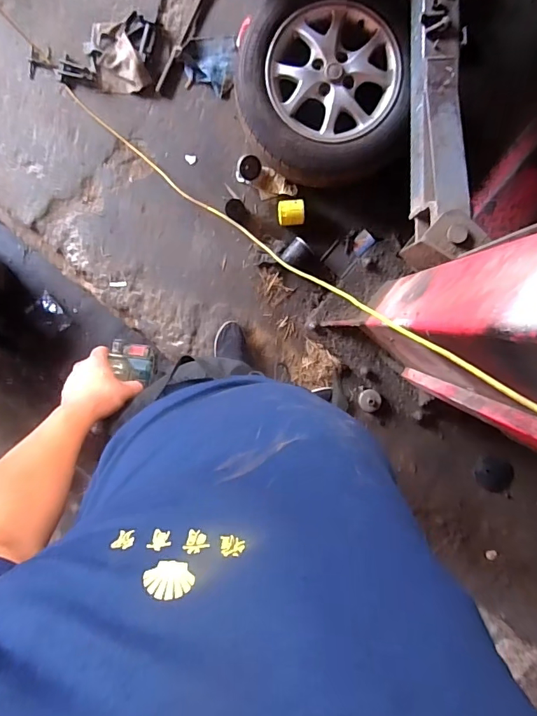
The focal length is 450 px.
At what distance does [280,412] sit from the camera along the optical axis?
441 millimetres

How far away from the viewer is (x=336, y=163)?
135.4cm

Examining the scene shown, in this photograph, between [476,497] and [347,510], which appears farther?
[476,497]

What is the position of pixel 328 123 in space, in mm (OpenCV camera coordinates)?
(175, -684, 1315)

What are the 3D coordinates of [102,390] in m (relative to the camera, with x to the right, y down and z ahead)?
(-0.232, 0.046, 0.630)

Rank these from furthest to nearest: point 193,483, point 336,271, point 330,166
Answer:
1. point 336,271
2. point 330,166
3. point 193,483

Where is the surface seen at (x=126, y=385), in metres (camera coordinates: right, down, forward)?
(-0.217, 0.041, 0.690)

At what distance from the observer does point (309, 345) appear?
1528 millimetres

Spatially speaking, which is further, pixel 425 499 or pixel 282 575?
pixel 425 499

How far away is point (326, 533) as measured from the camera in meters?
0.277

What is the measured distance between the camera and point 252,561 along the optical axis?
9.43 inches

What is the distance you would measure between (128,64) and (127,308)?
771mm

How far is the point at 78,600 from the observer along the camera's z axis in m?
0.206

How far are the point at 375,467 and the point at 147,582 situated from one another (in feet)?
0.854

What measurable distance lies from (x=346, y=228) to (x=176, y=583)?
1.383 metres

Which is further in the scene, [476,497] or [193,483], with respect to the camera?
[476,497]

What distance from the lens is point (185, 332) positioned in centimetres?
153.4

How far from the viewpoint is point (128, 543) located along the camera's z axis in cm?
24.4

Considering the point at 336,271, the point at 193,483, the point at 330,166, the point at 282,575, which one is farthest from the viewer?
the point at 336,271

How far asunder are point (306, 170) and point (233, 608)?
133.3cm

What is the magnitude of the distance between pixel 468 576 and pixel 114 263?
1.625 metres

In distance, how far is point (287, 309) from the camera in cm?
152.4

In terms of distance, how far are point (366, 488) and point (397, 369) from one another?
1.155 metres
